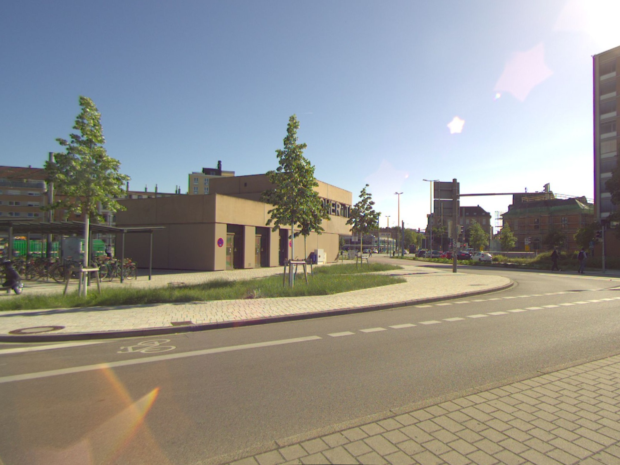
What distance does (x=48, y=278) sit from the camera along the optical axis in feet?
59.7

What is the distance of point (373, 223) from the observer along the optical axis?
26.3m

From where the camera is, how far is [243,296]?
11.5 metres

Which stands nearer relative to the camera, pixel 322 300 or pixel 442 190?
pixel 322 300

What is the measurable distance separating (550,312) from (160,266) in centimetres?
2270

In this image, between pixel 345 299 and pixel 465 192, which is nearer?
pixel 345 299

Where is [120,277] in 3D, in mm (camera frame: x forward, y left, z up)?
(17945, 8575, -1949)

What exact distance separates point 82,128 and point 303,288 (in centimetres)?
804

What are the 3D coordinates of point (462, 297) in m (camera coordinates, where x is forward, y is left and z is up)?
(10.68, -4.37, -1.80)

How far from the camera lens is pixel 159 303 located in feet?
33.3

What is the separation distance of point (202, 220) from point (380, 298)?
54.2 ft

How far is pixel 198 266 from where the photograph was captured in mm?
24281

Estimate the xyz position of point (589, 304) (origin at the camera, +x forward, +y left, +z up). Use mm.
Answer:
(9130, -7019, -1735)

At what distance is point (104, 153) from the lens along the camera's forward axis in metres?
12.6

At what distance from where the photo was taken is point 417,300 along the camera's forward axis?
10.3 meters

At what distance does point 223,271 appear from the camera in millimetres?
22034

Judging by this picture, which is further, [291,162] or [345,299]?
[291,162]

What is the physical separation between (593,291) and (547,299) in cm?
317

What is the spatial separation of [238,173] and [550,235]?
42.3 meters

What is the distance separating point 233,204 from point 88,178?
13.6 metres

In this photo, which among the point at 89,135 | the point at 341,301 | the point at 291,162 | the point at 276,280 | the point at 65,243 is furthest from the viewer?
the point at 65,243

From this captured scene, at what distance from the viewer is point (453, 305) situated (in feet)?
30.7

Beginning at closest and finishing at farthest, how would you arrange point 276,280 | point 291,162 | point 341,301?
point 341,301 < point 291,162 < point 276,280
